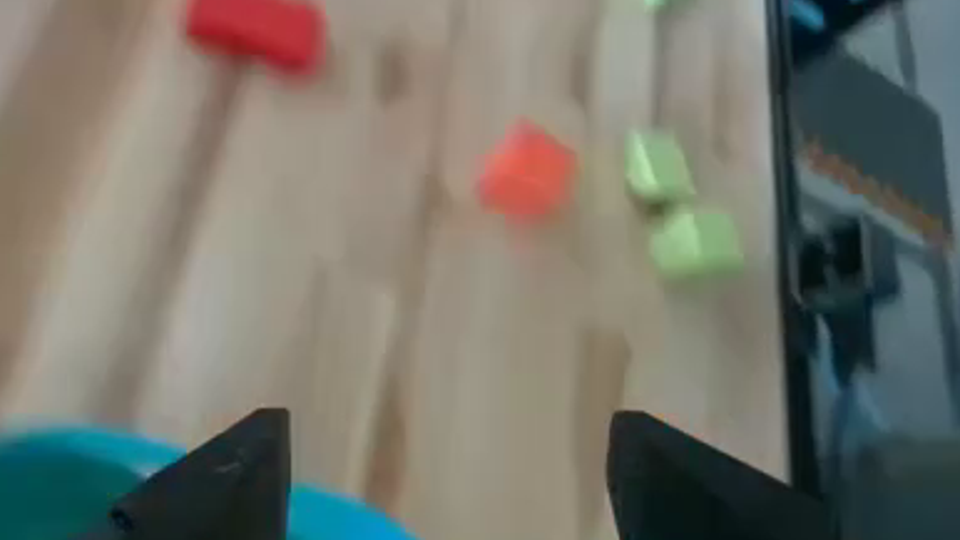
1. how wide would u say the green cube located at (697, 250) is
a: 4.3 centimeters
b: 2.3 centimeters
a
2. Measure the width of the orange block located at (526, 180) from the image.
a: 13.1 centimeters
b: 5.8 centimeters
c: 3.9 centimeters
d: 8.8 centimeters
c
